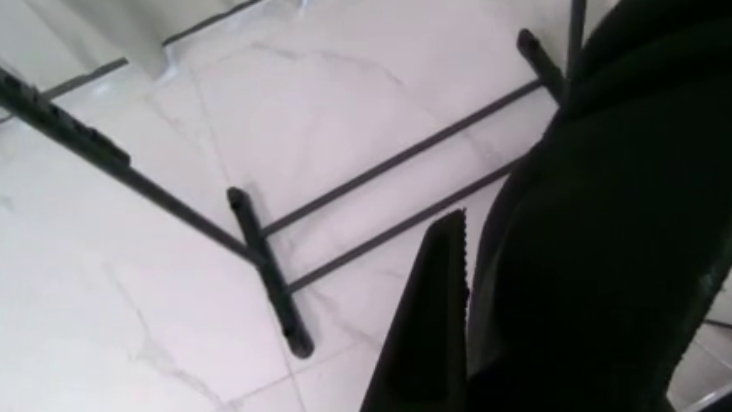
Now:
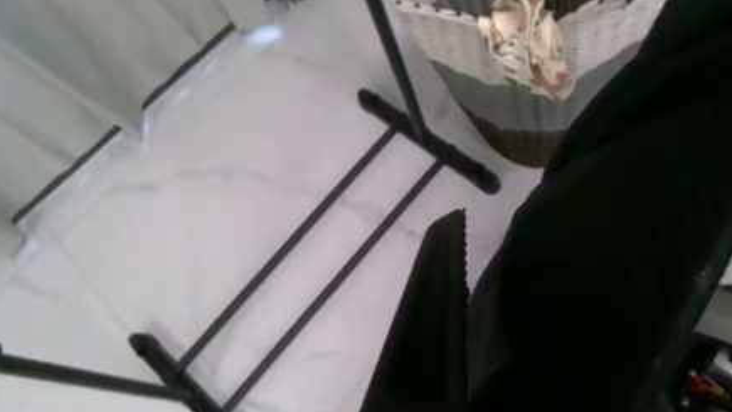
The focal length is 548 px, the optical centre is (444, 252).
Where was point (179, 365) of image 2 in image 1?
[263, 232]
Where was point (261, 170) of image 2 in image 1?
[398, 76]
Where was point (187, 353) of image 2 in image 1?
[273, 224]
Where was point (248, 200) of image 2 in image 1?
[376, 101]
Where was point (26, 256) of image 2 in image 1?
[163, 80]
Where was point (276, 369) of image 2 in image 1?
[348, 269]
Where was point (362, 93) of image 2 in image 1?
[523, 33]
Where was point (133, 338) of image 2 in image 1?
[231, 191]
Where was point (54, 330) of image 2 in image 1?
[167, 157]
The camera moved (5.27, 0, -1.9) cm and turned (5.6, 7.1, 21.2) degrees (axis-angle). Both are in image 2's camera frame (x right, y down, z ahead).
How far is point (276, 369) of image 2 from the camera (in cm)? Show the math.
Match in image 1: (348, 269)
Lens distortion: small
With the camera's turn undone = (348, 269) rotated by (-5.6, -7.1, -21.2) degrees = (300, 371)
Shift in x = 300 - 276 = 24 px
Pixels from centre = 300 - 444 = -144 px
Depth = (focal length * move right - pixels from centre * move ahead) / shift = (548 * 5.27 - (-144) * (-1.9)) / 24 = (2887.96 - 273.6) / 24 = 2614.36 / 24 = 108.9 cm
